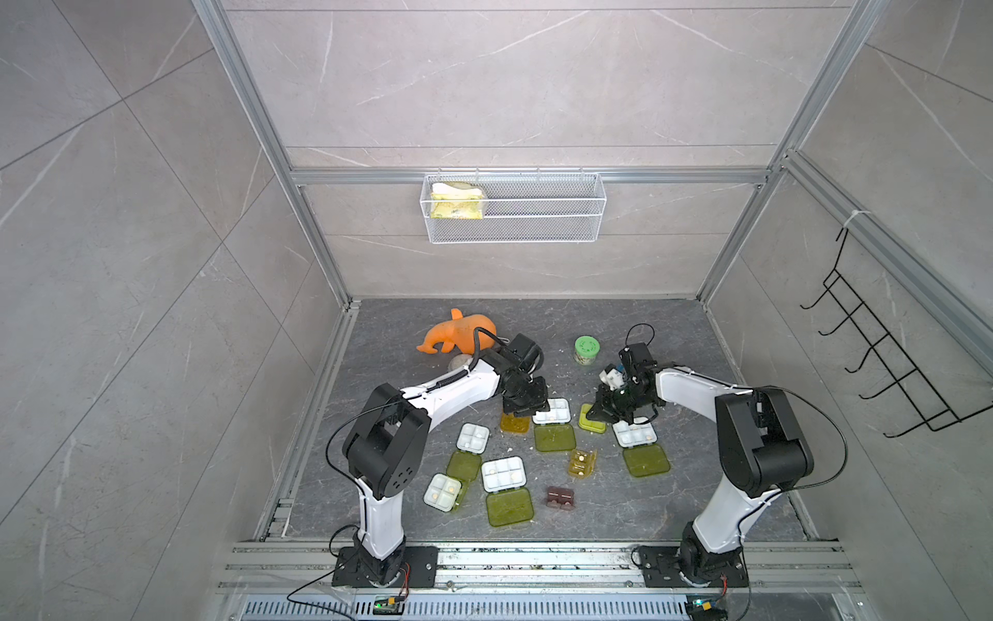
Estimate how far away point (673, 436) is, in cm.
93.4
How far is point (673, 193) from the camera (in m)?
0.993
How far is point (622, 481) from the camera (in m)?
0.864
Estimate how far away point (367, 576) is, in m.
0.688
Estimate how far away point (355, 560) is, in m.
0.757
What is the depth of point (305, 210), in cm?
99.5
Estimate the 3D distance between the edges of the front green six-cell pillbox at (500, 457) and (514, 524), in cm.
14.3
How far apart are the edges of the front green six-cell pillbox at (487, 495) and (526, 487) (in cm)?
9.0
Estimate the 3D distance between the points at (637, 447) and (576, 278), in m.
0.553
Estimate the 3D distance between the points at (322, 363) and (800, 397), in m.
1.137
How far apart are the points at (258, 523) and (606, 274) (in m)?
1.128
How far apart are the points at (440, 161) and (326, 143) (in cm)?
27.1
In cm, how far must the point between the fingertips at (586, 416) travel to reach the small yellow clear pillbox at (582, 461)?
11.0
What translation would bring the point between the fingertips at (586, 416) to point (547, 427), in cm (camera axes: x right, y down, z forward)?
-9.8, 2.8, 0.2
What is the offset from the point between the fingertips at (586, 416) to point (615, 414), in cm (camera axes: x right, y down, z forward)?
4.5, -2.5, -9.0
